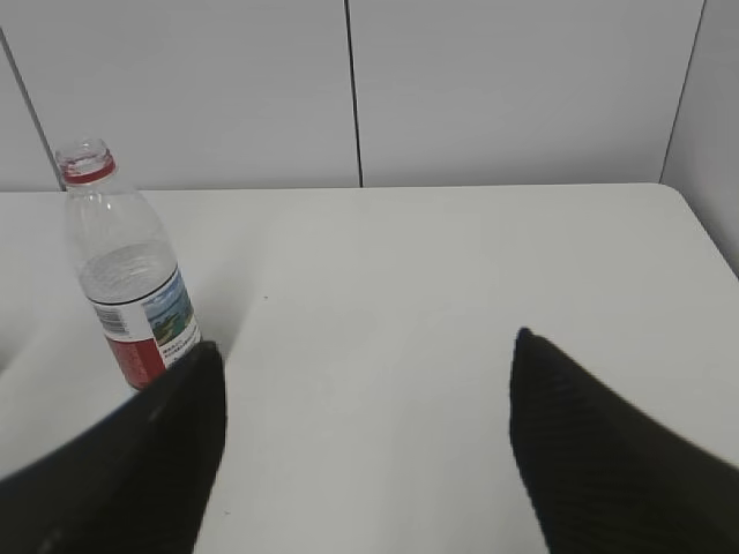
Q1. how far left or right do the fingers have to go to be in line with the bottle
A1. Roughly 6.2 inches left.

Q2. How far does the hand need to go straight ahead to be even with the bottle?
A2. Still 9.8 inches.

